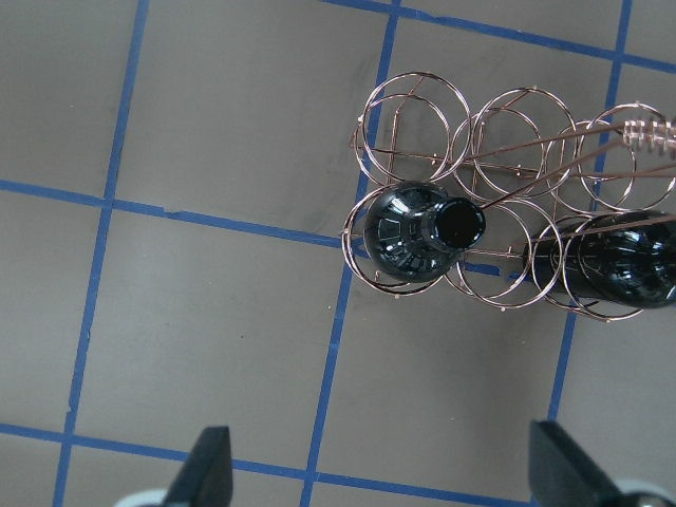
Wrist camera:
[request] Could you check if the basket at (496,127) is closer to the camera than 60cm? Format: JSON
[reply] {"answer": true}
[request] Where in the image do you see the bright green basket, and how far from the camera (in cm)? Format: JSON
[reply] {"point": null, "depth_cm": null}
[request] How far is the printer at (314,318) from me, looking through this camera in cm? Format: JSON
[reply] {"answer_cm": null}
